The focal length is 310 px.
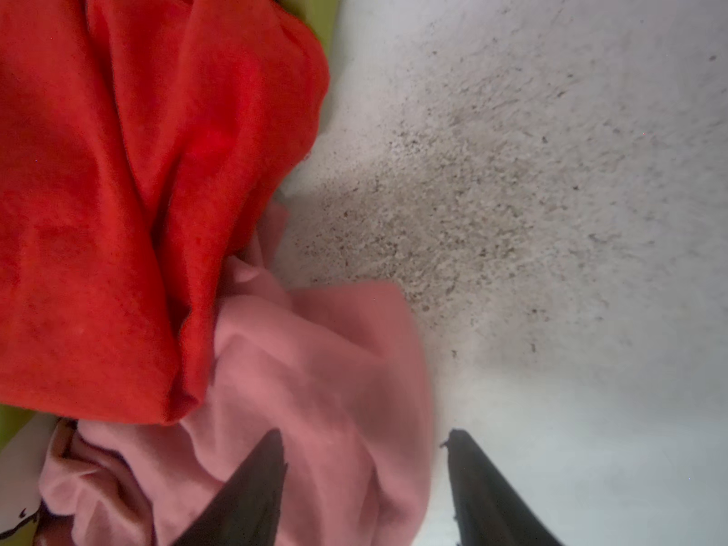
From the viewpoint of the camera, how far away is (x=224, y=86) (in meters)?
0.102

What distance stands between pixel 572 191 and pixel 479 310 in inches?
2.01

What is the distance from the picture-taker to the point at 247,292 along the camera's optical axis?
0.363ft

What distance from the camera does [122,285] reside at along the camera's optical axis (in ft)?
0.317

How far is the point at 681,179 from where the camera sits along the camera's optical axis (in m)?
0.097

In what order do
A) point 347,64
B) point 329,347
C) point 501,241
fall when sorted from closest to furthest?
point 329,347 < point 501,241 < point 347,64

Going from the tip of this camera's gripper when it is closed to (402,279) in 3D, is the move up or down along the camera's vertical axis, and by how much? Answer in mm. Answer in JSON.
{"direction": "up", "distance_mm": 47}

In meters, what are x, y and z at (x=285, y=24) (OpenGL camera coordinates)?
(-0.030, 0.090, -0.117)

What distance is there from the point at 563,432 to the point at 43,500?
0.779ft

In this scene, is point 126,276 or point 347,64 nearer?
point 126,276

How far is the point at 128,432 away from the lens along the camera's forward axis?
138 mm

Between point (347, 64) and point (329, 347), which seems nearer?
point (329, 347)

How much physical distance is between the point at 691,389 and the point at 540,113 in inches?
3.84

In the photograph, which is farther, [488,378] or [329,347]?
[488,378]

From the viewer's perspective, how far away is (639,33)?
103 mm

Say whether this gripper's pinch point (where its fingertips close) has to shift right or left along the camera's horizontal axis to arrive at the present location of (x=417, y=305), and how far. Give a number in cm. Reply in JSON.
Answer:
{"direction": "right", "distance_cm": 2.4}

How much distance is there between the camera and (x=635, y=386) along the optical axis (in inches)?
3.95

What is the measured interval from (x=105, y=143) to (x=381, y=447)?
0.128 metres

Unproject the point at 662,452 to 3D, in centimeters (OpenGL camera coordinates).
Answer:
(9.4, -5.3, -9.7)

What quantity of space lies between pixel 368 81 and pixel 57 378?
0.513ft

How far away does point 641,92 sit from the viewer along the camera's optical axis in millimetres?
102

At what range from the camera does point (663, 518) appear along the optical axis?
0.317ft

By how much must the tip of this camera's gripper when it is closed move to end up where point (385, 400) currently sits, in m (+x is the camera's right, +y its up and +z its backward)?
(0.008, 0.012, -0.001)

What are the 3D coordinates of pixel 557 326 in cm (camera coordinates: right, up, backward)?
(6.8, -1.8, -10.9)

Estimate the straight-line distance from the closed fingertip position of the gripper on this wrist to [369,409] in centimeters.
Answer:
1.1

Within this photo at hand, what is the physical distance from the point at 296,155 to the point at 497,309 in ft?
0.317

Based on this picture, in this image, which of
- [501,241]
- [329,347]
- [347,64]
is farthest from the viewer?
[347,64]
